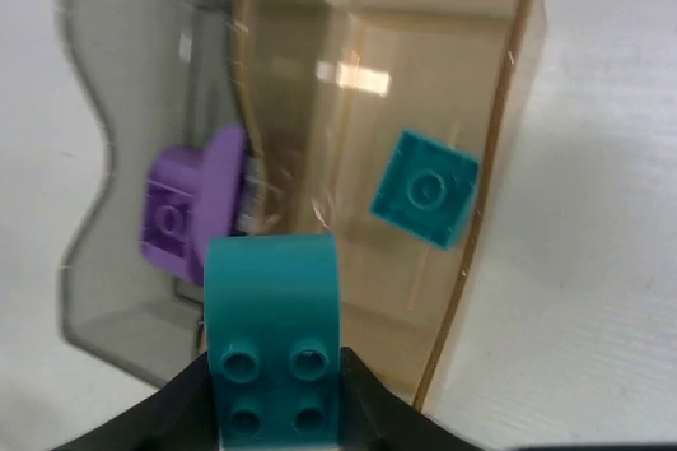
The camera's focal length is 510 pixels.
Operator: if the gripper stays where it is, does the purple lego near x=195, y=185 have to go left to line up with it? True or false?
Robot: False.
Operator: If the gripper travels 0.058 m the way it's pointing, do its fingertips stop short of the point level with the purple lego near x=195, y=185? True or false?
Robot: True.
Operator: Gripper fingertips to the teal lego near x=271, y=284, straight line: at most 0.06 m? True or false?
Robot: True.
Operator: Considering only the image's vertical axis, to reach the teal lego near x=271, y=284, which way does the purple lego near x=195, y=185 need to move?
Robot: down
